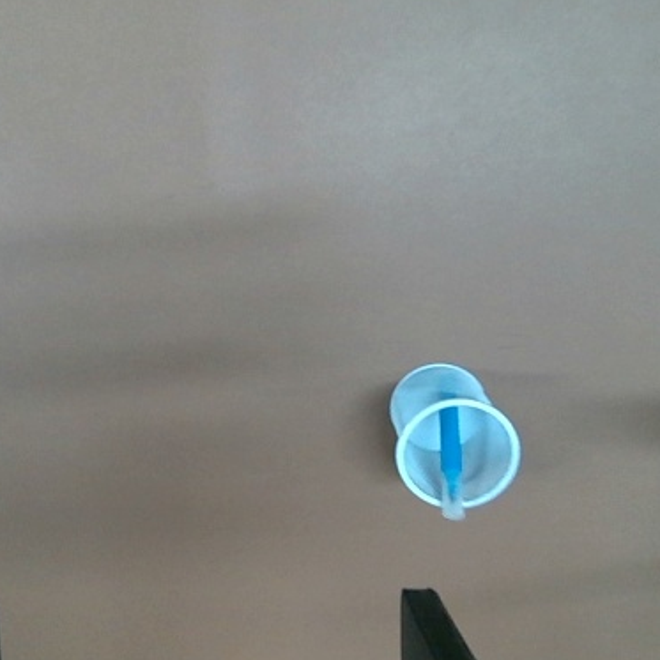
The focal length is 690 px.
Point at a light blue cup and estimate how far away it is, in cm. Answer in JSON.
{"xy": [441, 400], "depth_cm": 51.9}
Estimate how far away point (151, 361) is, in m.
0.624
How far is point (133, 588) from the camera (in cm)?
69.3
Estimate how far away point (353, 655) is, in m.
0.683
